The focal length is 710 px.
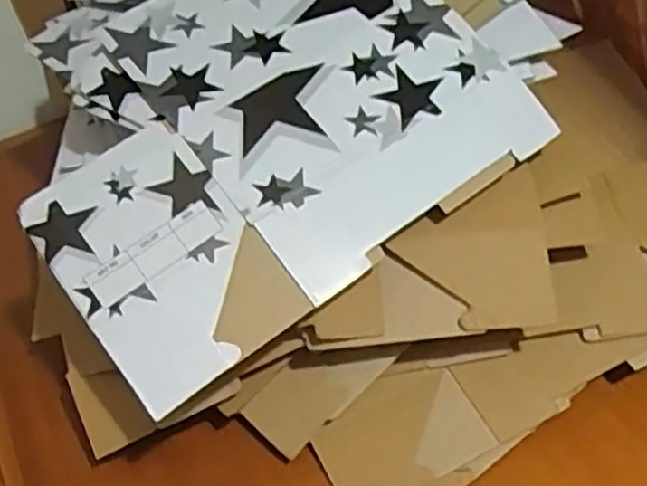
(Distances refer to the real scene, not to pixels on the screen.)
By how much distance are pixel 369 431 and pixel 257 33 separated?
356 mm

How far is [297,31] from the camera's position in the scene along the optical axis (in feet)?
2.083

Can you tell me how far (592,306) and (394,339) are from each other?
0.179 metres

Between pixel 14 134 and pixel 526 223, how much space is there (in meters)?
0.711

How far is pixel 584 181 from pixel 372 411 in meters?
0.277

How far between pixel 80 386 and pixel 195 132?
232 mm

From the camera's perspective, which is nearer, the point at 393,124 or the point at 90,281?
the point at 90,281

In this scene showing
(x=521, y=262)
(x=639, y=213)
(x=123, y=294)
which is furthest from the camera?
(x=639, y=213)

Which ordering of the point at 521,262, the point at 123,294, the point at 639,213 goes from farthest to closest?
the point at 639,213
the point at 521,262
the point at 123,294

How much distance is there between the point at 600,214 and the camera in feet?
2.115

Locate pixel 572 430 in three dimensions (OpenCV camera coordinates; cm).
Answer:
(20.6, 15.6, 60.2)

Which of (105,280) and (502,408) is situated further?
(502,408)

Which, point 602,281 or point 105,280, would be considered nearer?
point 105,280

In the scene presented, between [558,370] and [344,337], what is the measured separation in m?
0.188

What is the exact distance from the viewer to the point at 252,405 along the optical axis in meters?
0.606

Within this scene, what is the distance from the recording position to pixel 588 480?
1.895ft

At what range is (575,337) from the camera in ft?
2.039

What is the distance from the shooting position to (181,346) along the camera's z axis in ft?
1.681

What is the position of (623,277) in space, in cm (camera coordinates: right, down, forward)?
(25.8, 3.0, 63.0)

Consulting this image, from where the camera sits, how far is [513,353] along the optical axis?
24.55 inches

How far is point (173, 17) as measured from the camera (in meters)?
0.632

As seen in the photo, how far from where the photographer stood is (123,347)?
51.3cm

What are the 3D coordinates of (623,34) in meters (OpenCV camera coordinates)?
(0.347, -0.241, 0.855)
